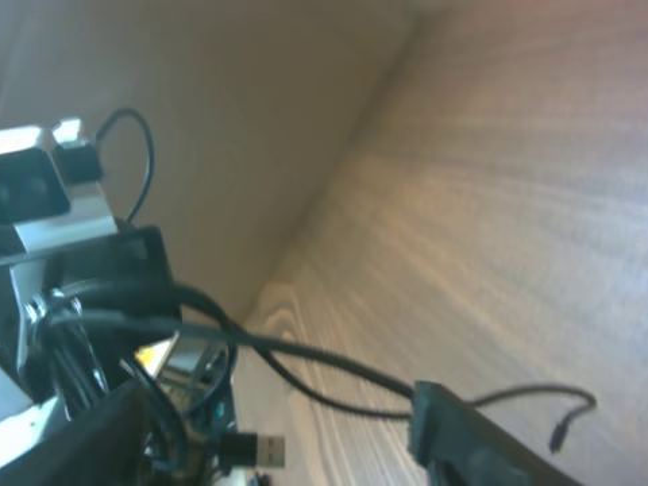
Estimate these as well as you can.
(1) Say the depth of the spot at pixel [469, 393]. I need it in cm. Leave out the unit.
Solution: 38.3
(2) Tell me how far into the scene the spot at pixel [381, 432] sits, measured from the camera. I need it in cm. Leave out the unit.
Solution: 44.9
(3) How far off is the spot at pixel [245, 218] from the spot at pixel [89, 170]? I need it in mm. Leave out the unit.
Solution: 631
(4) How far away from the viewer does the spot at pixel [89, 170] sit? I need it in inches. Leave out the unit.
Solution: 8.8
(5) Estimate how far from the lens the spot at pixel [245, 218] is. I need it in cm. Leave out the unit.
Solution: 85.3
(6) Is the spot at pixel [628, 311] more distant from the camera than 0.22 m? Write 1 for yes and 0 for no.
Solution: 1
